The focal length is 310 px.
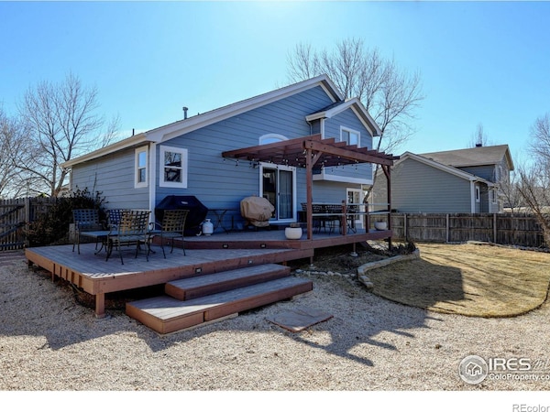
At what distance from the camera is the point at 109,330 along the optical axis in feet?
12.2

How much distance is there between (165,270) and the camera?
4633 millimetres

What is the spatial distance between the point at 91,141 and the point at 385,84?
61.2 feet

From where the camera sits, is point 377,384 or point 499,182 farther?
point 499,182

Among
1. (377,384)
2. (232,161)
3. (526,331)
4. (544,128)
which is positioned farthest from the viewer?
(544,128)

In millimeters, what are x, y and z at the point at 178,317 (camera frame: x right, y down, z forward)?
(-1120, 1292, 3636)

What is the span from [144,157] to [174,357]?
6.26 meters

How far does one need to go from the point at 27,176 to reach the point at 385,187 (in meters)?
23.1

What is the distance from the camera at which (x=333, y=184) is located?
13.6 metres

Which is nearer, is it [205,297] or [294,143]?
[205,297]

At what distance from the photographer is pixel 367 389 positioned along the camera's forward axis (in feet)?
8.26

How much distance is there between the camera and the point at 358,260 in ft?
26.0

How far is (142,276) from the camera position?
4381 mm

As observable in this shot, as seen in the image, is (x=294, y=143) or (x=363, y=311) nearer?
(x=363, y=311)

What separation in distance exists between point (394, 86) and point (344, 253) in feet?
45.7

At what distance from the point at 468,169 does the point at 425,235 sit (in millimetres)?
8442

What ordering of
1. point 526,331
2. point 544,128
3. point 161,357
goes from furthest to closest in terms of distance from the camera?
point 544,128
point 526,331
point 161,357

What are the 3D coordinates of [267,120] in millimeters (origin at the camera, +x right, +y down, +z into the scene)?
(-258, -2906, 10588)

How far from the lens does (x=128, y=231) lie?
5.37 m

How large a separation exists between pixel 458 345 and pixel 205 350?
9.03 feet

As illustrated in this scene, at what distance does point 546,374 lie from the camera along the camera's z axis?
277 cm

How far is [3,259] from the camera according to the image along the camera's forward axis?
8.03 m

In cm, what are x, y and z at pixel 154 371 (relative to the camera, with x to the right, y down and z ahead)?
(-108, 148, 280)
